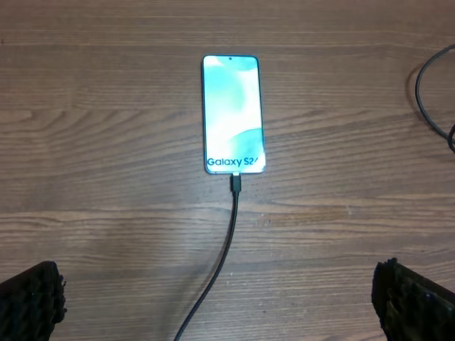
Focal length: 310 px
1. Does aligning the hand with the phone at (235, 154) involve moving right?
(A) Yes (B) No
A
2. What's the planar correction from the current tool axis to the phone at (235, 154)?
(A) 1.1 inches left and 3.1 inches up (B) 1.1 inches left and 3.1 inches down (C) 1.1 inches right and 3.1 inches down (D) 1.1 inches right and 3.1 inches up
C
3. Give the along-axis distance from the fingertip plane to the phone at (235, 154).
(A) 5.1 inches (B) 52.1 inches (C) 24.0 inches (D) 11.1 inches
D
